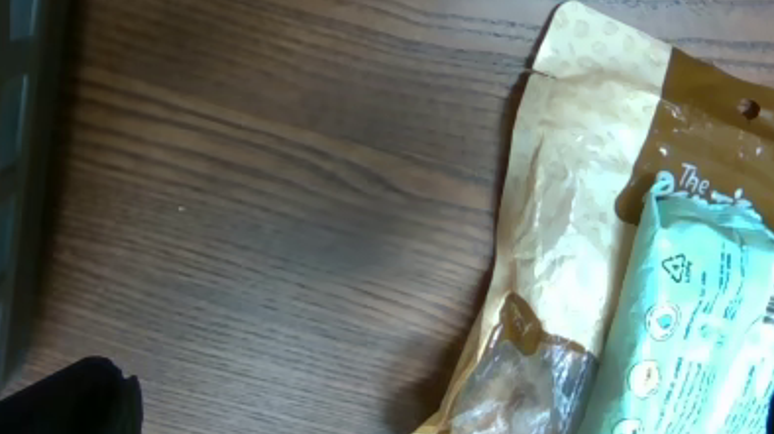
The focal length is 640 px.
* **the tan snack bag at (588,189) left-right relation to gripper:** right
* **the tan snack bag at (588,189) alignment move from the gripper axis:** 5.2 cm right, then 2.7 cm down
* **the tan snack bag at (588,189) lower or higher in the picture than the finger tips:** higher
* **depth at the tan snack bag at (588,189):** 21.2 cm
